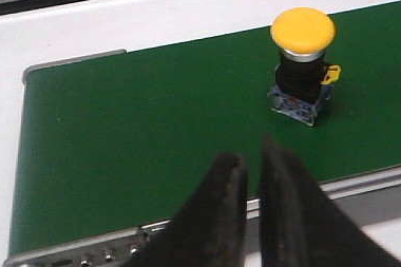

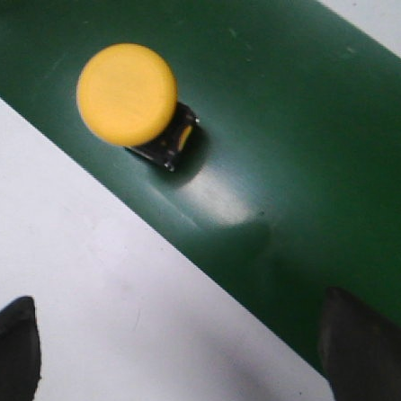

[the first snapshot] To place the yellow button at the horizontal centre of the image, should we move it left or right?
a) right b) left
b
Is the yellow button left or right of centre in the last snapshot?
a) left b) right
a
